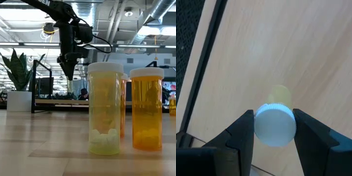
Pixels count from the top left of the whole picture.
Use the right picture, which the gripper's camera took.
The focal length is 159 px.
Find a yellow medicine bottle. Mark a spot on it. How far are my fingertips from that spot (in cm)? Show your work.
Where the fingertips would meet: at (272, 117), depth ≈ 11.0 cm
Yellow medicine bottle: at (276, 124), depth ≈ 9.1 cm
Ahead = object depth − fingertip depth = 9.1 − 11.0 = -1.9 cm
Right of the fingertips ≈ 0.1 cm
Down from the fingertips ≈ 0.1 cm
Total distance = √(ahead² + right² + down²) = √((-1.9)² + 0.1² + 0.1²) = 1.9 cm
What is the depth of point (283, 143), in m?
0.094
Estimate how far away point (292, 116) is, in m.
0.091
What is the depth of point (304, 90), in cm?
17.7
